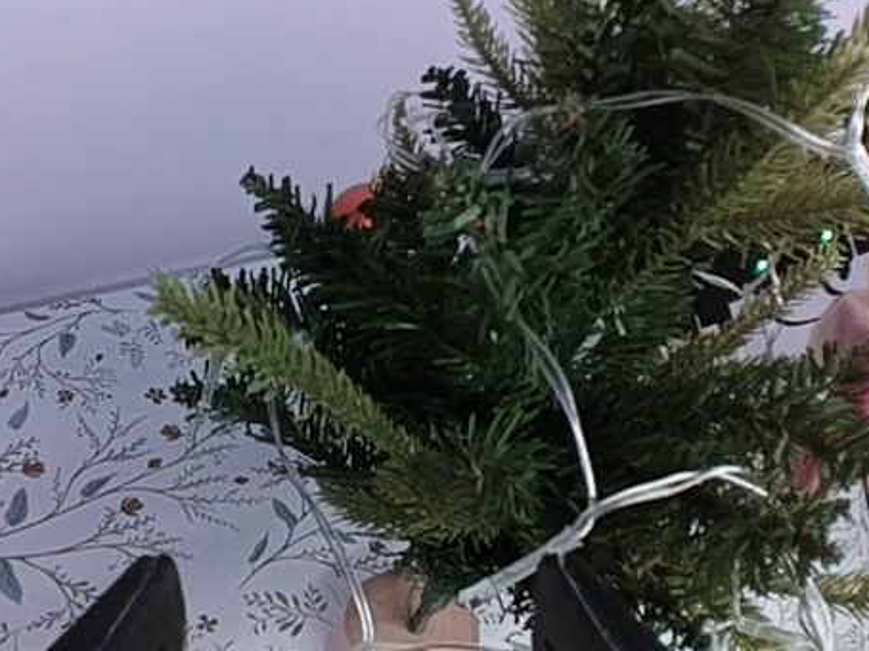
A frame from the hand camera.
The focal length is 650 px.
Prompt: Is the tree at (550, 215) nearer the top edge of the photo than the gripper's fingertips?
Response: yes

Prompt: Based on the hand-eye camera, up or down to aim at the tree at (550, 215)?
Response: up

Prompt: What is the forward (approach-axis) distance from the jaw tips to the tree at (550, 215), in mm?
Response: 68

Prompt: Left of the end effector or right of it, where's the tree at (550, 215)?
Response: right

